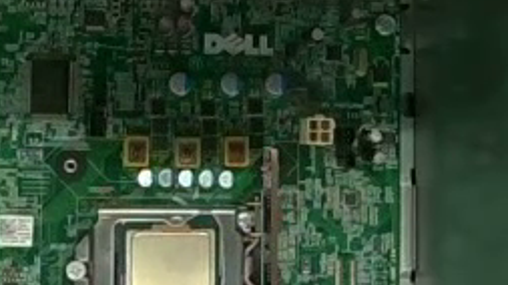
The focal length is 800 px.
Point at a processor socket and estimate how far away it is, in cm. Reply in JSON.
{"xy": [167, 267], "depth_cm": 28.9}
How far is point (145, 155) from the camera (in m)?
0.29
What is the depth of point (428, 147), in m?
0.30
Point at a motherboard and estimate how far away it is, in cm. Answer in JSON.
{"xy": [41, 215], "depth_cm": 29.1}
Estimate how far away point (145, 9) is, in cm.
29.9
